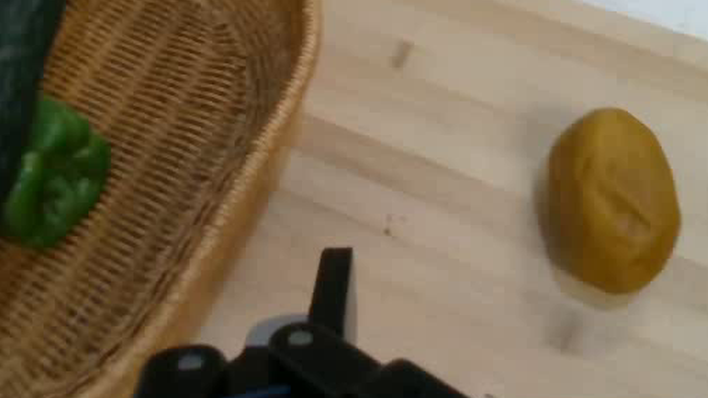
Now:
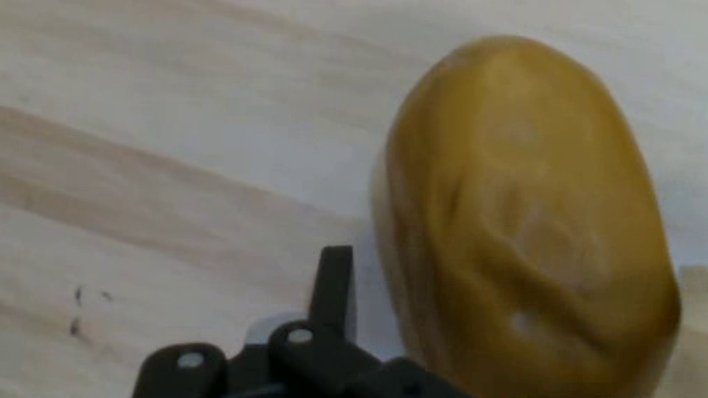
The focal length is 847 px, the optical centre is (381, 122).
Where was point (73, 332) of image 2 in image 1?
[386, 233]
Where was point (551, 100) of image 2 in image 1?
[628, 132]
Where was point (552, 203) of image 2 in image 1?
[628, 169]
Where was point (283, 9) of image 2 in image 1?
[491, 100]
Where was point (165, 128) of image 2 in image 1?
[432, 148]
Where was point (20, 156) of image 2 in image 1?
[362, 154]
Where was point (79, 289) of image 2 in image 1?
[389, 215]
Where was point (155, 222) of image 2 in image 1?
[426, 190]
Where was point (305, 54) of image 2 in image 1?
[501, 122]
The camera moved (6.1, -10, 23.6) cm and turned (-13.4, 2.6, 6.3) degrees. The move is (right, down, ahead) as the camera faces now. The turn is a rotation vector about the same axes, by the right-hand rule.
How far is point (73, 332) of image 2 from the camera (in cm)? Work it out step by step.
Match in image 1: (386, 233)
Lens distortion: small
Corrected for the turn = (386, 233) rotated by (13.4, -2.6, -6.3) degrees = (349, 35)
Parallax in y = 35 - 332 = -297 px
Pixels from centre = 35 - 122 = -87 px
Depth = (focal length * move down - pixels from centre * move ahead) / parallax = (847 * (-10) - (-87) * 23.6) / (-297) = (-8470 - (-2053.2)) / (-297) = -6416.8 / (-297) = 21.6 cm
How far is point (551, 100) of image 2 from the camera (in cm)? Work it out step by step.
Match in image 1: (628, 132)
Lens distortion: small
Corrected for the turn = (628, 132) rotated by (13.4, -2.6, -6.3) degrees = (582, -94)
Parallax in y = -94 - 100 = -194 px
Pixels from centre = -94 - 122 = -216 px
Depth = (focal length * move down - pixels from centre * move ahead) / parallax = (847 * (-10) - (-216) * 23.6) / (-194) = (-8470 - (-5097.6)) / (-194) = -3372.4 / (-194) = 17.4 cm
